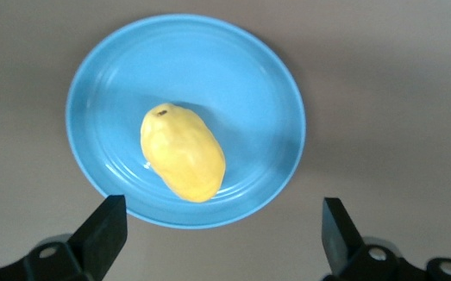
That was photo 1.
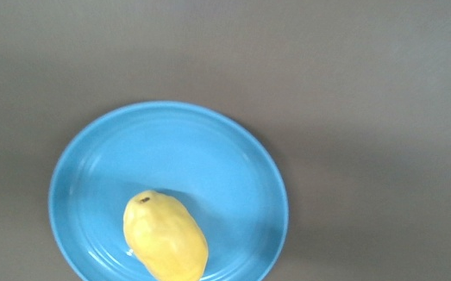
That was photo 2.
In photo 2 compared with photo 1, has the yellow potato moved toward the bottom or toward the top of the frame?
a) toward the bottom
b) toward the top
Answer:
a)
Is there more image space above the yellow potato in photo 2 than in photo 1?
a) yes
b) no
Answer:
a)
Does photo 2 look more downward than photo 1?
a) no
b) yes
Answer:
a)
